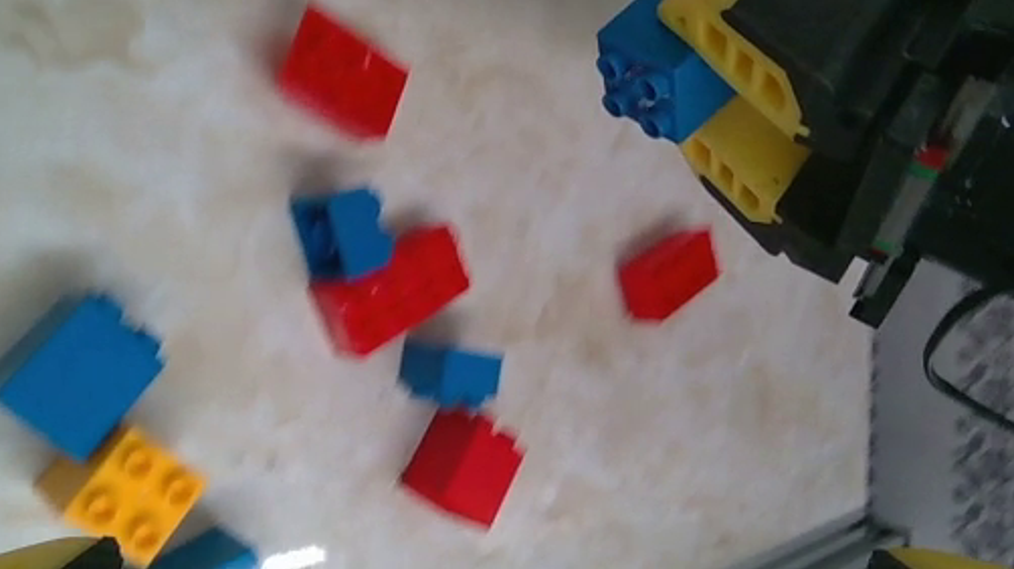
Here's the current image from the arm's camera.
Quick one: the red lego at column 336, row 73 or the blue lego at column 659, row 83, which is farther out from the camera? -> red lego
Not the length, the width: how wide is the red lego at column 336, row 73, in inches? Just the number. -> 1.8
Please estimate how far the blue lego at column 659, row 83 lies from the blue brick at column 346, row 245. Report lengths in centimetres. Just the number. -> 12.5
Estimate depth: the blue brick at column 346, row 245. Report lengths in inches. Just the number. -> 11.5
